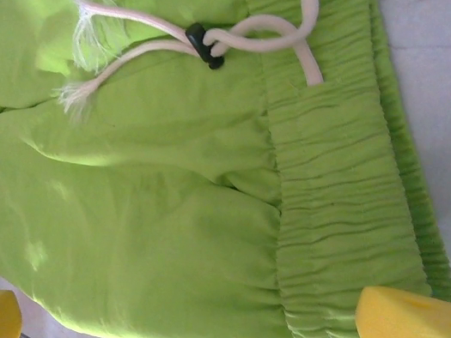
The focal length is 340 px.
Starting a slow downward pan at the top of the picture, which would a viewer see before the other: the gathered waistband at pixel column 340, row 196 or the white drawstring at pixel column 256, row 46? the white drawstring
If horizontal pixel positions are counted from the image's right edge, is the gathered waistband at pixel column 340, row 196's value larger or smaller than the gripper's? smaller
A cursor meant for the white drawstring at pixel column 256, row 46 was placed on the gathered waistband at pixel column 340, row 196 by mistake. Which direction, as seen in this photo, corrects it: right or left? left
